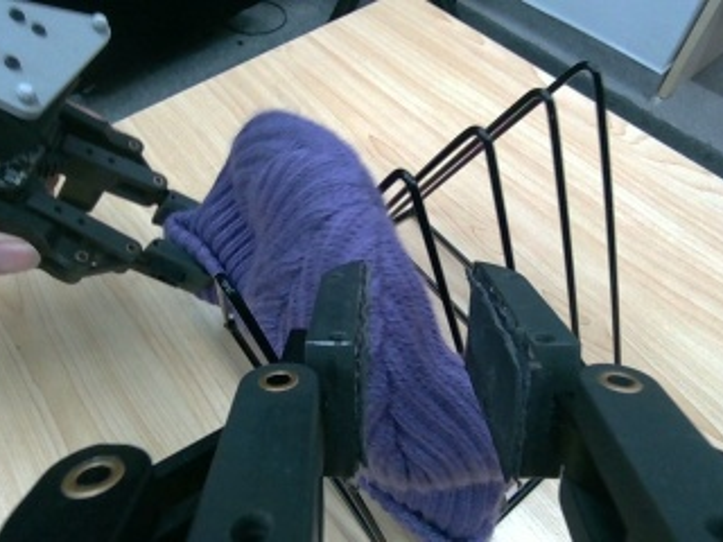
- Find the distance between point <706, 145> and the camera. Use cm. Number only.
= 118.1
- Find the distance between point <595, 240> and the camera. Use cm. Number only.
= 35.0
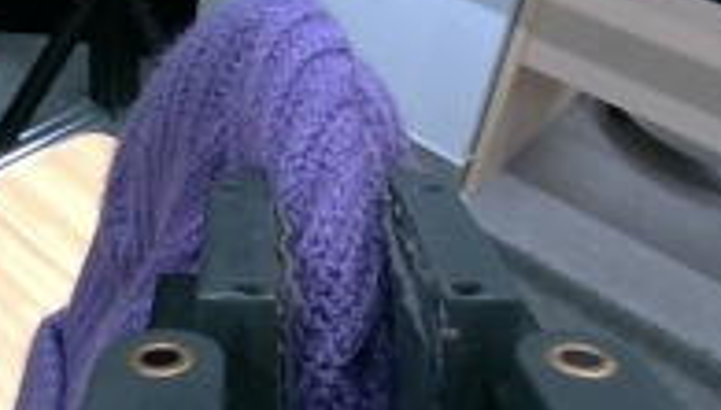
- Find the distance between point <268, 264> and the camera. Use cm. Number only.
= 8.3
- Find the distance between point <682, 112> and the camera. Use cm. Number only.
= 137.3
